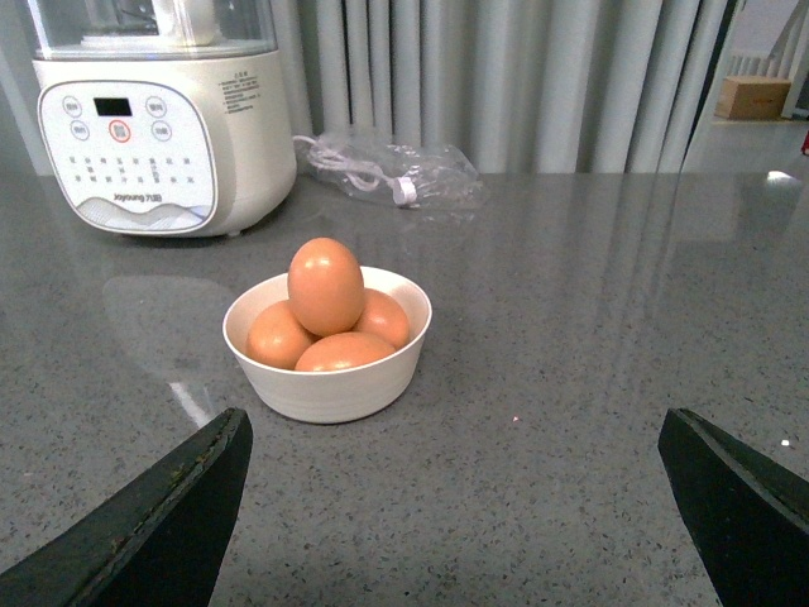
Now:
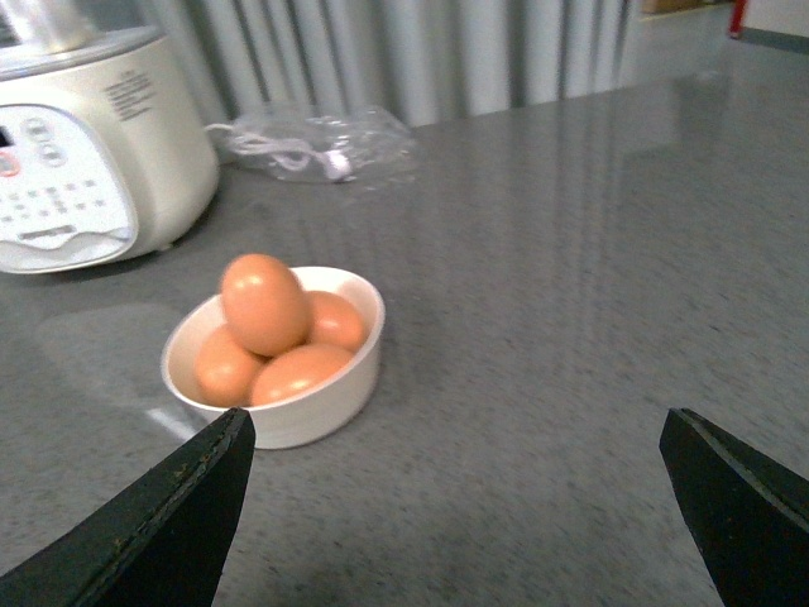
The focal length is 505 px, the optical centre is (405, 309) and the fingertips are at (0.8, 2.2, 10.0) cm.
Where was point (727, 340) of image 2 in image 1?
[759, 412]
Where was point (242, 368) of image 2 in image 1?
[292, 341]
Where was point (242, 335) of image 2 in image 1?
[299, 310]
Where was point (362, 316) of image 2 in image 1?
[409, 319]
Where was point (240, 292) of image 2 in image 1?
[308, 269]
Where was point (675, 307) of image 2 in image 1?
[711, 373]
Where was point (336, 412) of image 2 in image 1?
[369, 400]
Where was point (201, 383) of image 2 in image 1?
[253, 344]
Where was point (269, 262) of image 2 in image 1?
[340, 249]
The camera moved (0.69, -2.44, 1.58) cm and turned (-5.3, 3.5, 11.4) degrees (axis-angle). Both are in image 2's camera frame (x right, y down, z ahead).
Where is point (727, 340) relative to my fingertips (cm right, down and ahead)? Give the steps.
In image 1: (759, 412)
Lens distortion: small
Corrected for the turn = (759, 412) rotated by (5.3, -3.5, -11.4) degrees = (720, 296)
Shift in y = 296 - 340 = -44 px
Pixels from centre = 296 - 309 = -13 px
Depth = (focal length * move down - pixels from centre * move ahead) / shift = (505 * (-2.44) - (-13) * 1.58) / (-44) = (-1232.2 - (-20.54)) / (-44) = -1211.66 / (-44) = 27.5 cm
Right of the camera ≈ 17.7 cm
Down from the camera ≈ 1.7 cm
Offset = (right, down, depth) - fingertips = (17.7, 1.7, 27.5) - (0.8, 2.2, 10.0) = (16.9, -0.5, 17.5) cm
Between the fingers? no
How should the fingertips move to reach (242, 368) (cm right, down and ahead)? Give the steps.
In image 1: (292, 341)
Lens distortion: small
Corrected for the turn = (292, 341) rotated by (5.3, -3.5, -11.4) degrees = (264, 320)
Shift in y = 320 - 368 = -48 px
Pixels from centre = 320 - 309 = 11 px
Depth = (focal length * move down - pixels from centre * move ahead) / shift = (505 * (-2.44) - 11 * 1.58) / (-48) = (-1232.2 - 17.38) / (-48) = -1249.58 / (-48) = 26.0 cm
Right of the camera = (x - centre x) * depth / focal length = (242 - 405) * 26.0 / 505 = -8.4 cm
Down from the camera = (y - centre y) * depth / focal length = (368 - 309) * 26.0 / 505 = 3.0 cm
Offset = (right, down, depth) - fingertips = (-8.4, 3.0, 26.0) - (0.8, 2.2, 10.0) = (-9.2, 0.8, 16.0) cm
Between the fingers? no
